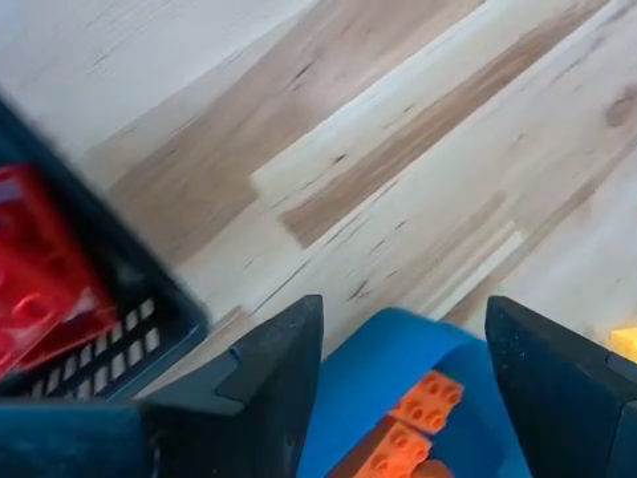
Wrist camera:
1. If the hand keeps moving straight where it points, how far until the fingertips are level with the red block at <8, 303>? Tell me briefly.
1.7 cm ahead.
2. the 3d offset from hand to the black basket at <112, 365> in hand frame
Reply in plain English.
About 10.3 cm to the left, 3.7 cm down and 3.0 cm forward.
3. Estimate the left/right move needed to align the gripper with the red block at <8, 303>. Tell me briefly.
Probably 12.0 cm to the left.
